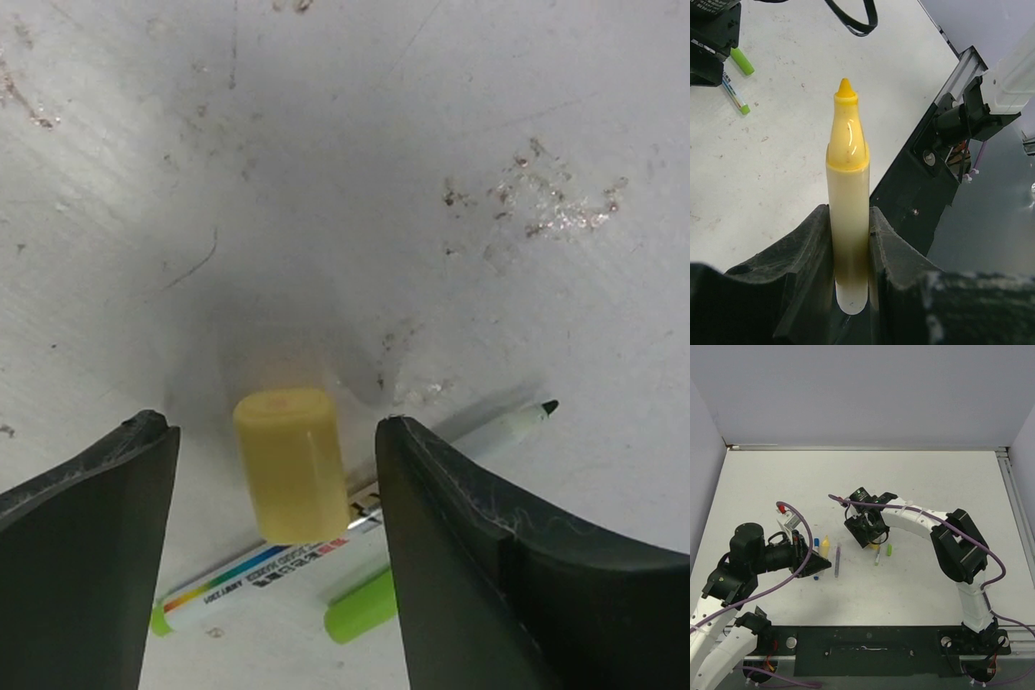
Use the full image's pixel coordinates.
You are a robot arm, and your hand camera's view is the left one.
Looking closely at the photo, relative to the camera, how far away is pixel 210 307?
141 mm

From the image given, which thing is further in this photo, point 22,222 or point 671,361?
point 671,361

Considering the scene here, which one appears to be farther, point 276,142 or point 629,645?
point 276,142

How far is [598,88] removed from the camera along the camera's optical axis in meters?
0.126

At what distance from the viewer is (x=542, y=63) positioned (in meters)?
0.123

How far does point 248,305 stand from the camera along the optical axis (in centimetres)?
14.2

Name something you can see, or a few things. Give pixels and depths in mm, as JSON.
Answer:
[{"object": "likely green cap", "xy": [359, 611], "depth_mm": 186}]

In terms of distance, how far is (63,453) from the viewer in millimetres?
158

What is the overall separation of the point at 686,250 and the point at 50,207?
0.139m

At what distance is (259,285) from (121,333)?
3.5 cm

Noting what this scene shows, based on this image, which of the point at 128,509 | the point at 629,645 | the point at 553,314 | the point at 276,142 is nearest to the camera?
the point at 629,645

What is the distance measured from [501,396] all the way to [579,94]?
7.1 cm

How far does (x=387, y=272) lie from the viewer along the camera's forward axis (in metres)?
0.141

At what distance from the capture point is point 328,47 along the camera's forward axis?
0.385 ft

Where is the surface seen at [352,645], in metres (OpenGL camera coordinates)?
(0.002, -0.099, -0.205)

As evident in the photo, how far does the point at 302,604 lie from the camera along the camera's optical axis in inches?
7.61

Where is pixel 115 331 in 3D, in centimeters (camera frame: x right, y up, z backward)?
(-5.4, 0.3, -14.2)
